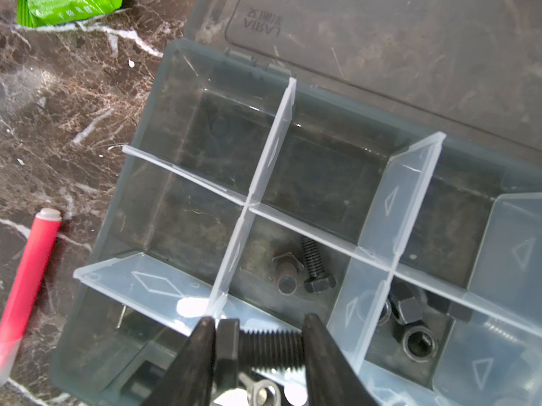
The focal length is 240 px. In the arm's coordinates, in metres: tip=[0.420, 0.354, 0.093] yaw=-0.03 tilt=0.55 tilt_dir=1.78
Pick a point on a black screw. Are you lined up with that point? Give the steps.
Black screw: at (269, 349)
Going straight down, the gripper lands at: (257, 328)
Offset right in the image: about 0.005 m
Offset up in the image: about -0.004 m
Image right, in the arm's axes = (cos(yaw), sin(yaw)) = (cos(-0.03), sin(-0.03)) = (1.000, -0.030)
Image up, in the arm's axes = (-sin(yaw), cos(yaw)) = (0.030, 1.000)
Move = offset right * image right + offset up * image up = 0.005 * (1.000, -0.030) + (-0.004) * (0.030, 1.000) = (0.005, -0.004) m
Goal = tip + move = (0.420, 0.354) + (0.005, -0.004) = (0.425, 0.350) m
Length of the move = sqrt(0.005^2 + (-0.004)^2) = 0.006 m
Lined up (within 0.02 m)? 0.006 < 0.02, so yes
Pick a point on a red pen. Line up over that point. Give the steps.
Red pen: at (24, 294)
Going straight down, the gripper lands at: (257, 328)
Offset right in the image: about -0.189 m
Offset up in the image: about -0.016 m, after correcting for the viewing angle (in raw pixels, the point is above the landing spot)
Image right, in the arm's axes = (cos(yaw), sin(yaw)) = (cos(-0.03), sin(-0.03)) = (1.000, -0.030)
Image up, in the arm's axes = (-sin(yaw), cos(yaw)) = (0.030, 1.000)
Move = offset right * image right + offset up * image up = -0.189 * (1.000, -0.030) + (-0.016) * (0.030, 1.000) = (-0.189, -0.010) m
Goal = tip + move = (0.420, 0.354) + (-0.189, -0.010) = (0.231, 0.344) m
Length of the move = sqrt((-0.189)^2 + (-0.010)^2) = 0.189 m
Lined up before the move (within 0.02 m)? 0.189 >= 0.02, so no
